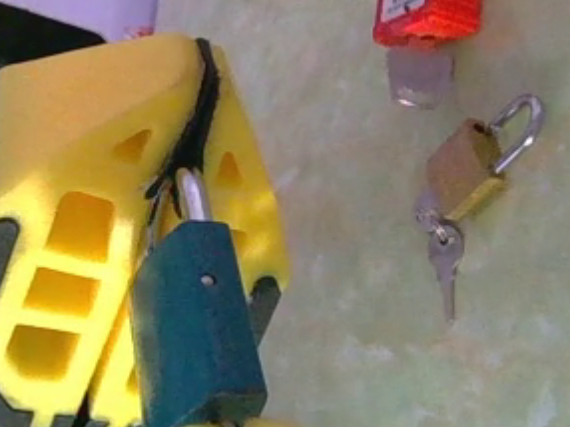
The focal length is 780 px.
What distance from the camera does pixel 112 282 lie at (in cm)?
12.1

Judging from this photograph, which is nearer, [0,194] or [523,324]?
[0,194]

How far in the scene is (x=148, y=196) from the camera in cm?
11.6

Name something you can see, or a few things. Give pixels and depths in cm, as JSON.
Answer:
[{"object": "teal padlock", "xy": [198, 330], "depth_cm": 9.5}, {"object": "small brass padlock", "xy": [467, 166], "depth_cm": 25.4}]

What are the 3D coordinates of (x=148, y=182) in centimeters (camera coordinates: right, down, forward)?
(-2.0, -0.5, 11.5)

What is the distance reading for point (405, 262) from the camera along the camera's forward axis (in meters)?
0.296

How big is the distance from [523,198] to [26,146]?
173 mm

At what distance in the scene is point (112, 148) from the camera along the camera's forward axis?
0.111m

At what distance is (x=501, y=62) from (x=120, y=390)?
0.602ft

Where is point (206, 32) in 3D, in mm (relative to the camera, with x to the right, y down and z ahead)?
(-57, -130, 552)

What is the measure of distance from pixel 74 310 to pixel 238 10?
404 mm

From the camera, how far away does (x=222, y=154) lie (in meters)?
0.117

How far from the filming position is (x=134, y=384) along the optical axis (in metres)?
0.132

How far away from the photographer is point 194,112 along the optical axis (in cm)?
11.3

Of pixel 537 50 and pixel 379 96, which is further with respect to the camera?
pixel 379 96

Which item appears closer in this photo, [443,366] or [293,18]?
[443,366]

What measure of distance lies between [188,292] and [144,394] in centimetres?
1.7

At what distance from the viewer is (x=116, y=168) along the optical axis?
0.368 feet
